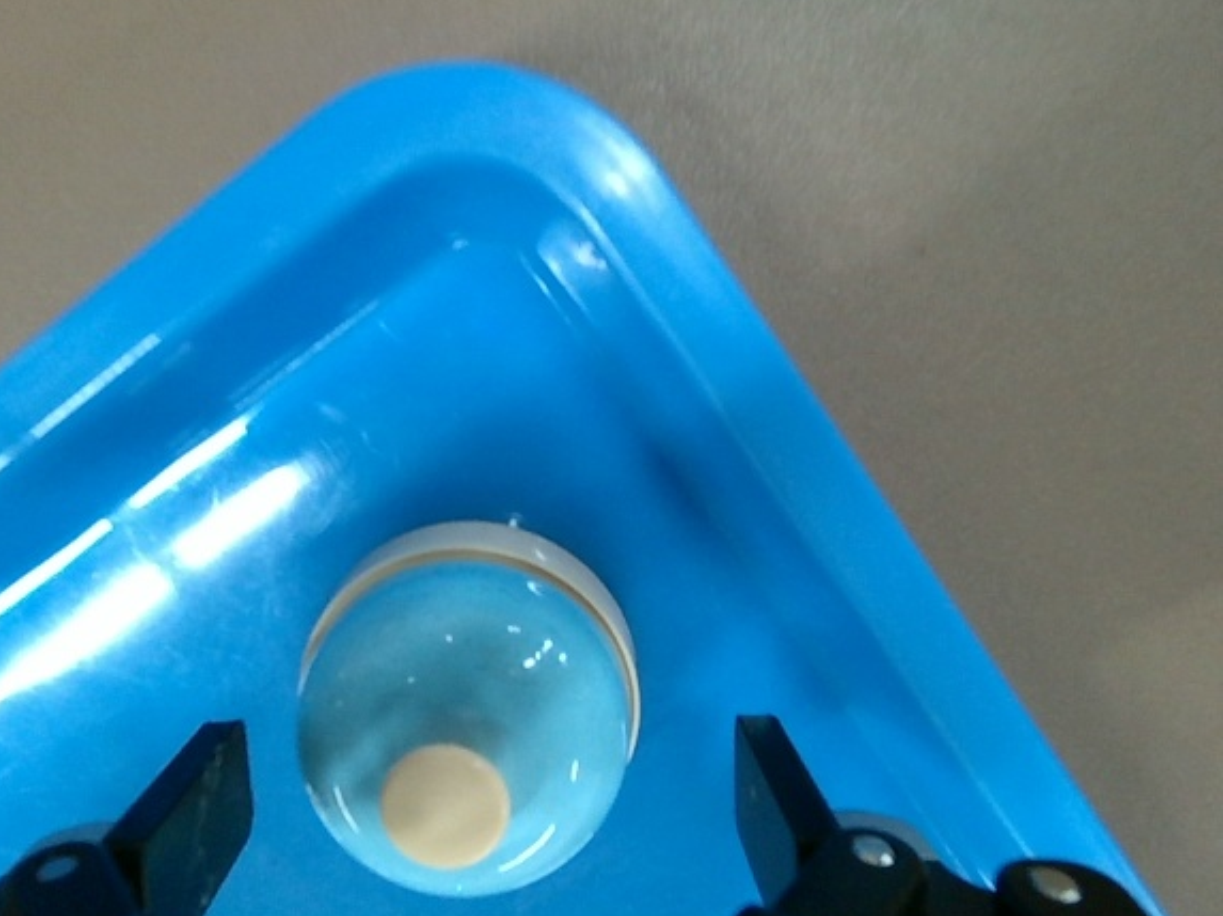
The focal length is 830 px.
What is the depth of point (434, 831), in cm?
12.5
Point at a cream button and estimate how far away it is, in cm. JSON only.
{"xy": [447, 808], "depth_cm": 12.5}
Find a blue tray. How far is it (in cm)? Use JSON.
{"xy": [178, 475], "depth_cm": 16.0}
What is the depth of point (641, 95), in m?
0.148
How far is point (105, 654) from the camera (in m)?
0.168
